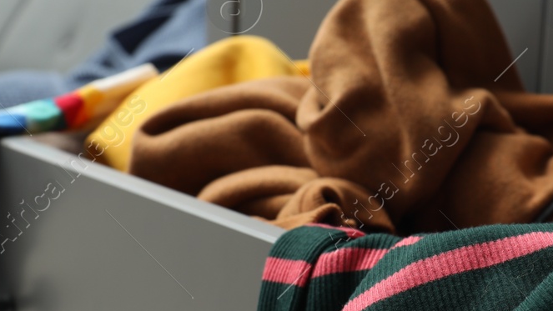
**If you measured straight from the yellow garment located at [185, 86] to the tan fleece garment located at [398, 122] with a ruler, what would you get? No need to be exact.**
about 247 millimeters

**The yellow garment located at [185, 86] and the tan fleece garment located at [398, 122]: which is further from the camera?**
the yellow garment

